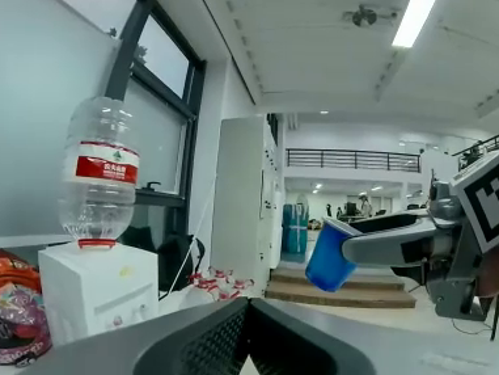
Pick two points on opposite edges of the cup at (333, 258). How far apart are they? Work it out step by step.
Physical span ≈ 5.0 cm
Edges: (314, 249), (354, 269)
Apparent span = √((354 − 314)² + (269 − 249)²) = 45 px
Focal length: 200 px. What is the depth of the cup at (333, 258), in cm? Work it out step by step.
Depth = focal length × physical span ÷ apparent span = 200 × 5.0 ÷ 45 = 22.2 cm
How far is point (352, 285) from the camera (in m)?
2.092
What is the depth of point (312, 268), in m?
0.227
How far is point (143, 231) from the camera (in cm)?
147.7
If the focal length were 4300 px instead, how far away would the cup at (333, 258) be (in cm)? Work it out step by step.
Depth = focal length × physical span ÷ apparent span = 4300 × 5.0 ÷ 45 = 477.8 cm
